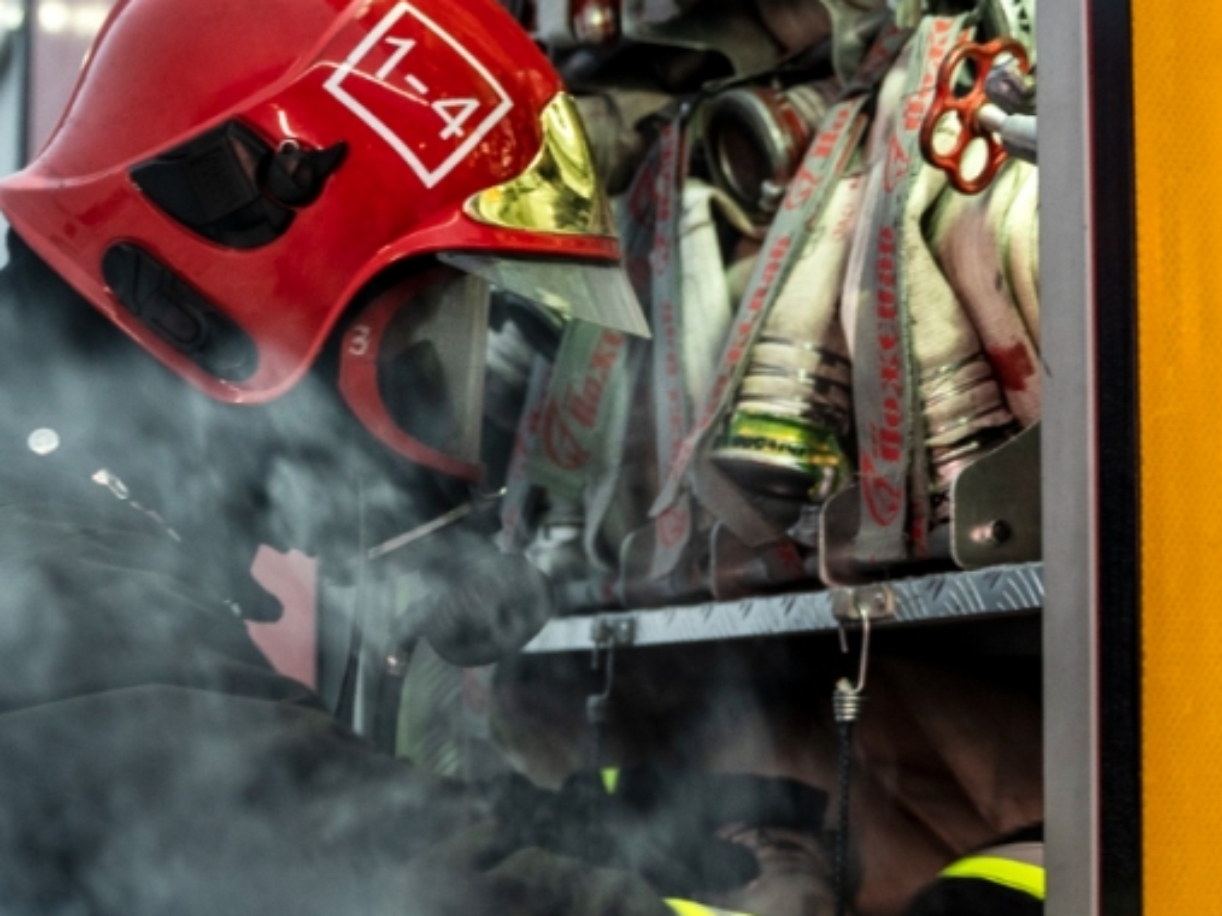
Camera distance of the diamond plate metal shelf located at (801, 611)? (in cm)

Roughly 134.1 cm.

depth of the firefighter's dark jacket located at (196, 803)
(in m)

Somewhere near 0.931 m.

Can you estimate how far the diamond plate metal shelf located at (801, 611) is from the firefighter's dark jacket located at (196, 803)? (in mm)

Roughly 533 mm.

